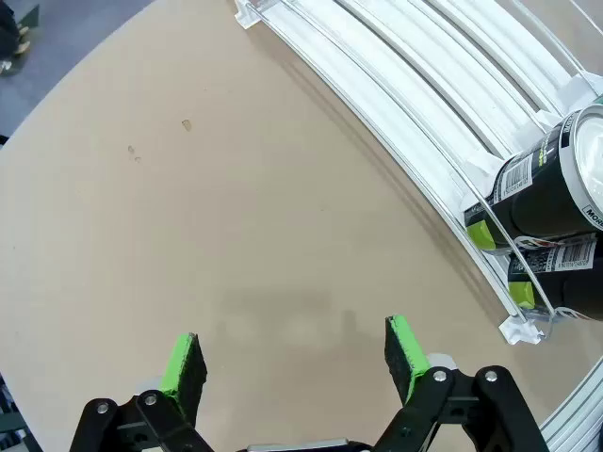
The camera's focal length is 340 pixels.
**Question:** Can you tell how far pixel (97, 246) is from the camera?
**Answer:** Roughly 271 mm.

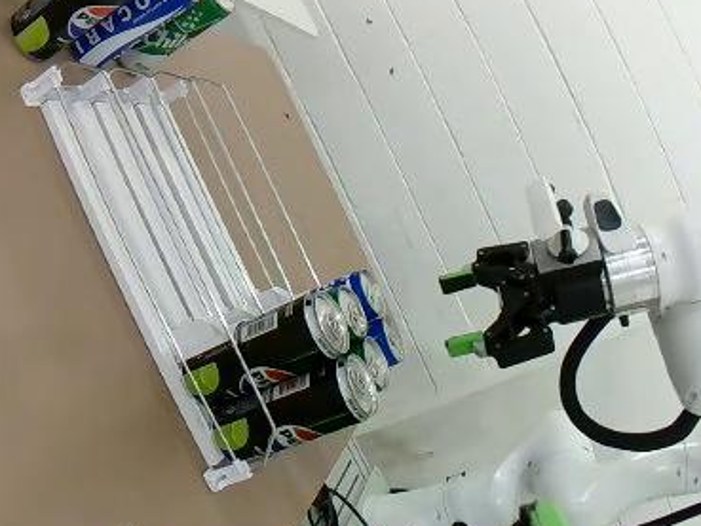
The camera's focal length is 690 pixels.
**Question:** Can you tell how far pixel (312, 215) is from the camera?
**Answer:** Roughly 1038 mm.

